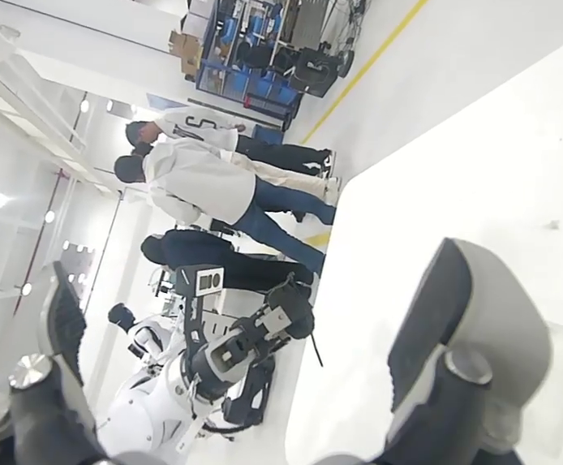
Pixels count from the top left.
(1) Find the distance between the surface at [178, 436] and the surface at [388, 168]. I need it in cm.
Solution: The distance is about 52.6 cm.
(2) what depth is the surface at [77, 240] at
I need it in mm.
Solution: The depth is 6298 mm.
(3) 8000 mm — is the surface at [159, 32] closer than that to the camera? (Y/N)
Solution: Y
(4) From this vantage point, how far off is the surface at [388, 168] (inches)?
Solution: Around 25.9 in.
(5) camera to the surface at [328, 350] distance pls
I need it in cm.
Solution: It's roughly 65.7 cm from the lens.
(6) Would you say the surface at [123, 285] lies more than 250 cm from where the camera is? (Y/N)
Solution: Y
